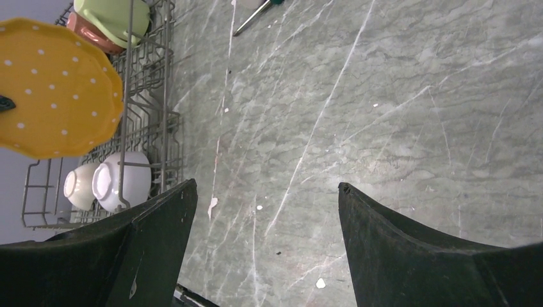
How far is the yellow plate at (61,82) from my fingertips?
A) 16.5 in B) 29.0 in
A
